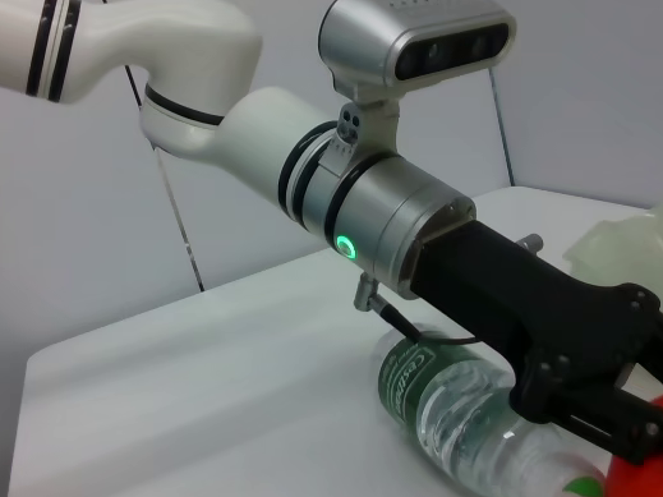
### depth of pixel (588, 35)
76.4 cm.

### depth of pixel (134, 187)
85.6 cm.

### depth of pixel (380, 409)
51.0 cm.

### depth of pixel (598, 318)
32.4 cm.

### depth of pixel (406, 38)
33.3 cm.

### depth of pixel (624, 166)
78.4 cm.

